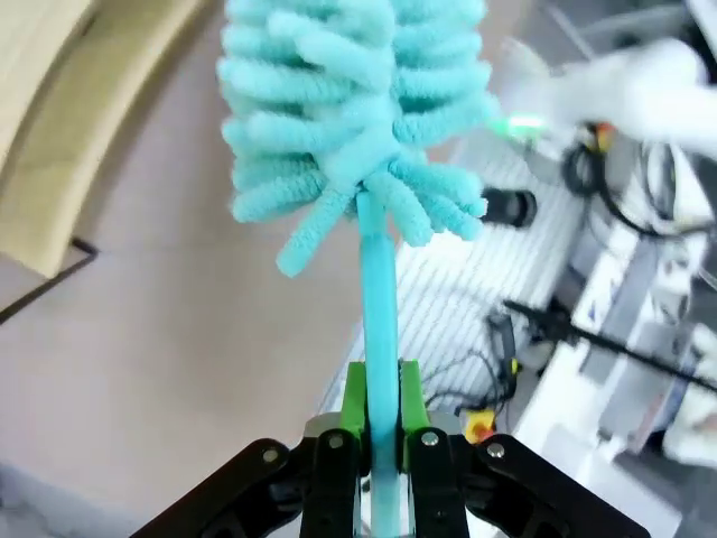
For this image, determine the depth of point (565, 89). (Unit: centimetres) Roughly 61.5 centimetres.
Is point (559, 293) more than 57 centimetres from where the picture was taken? Yes.
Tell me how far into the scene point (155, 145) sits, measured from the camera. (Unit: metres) Roughly 0.453 metres.
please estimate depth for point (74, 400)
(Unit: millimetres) Roughly 470 millimetres.
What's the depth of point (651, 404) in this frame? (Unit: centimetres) Roughly 77.9 centimetres.
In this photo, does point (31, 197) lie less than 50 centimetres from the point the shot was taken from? Yes.
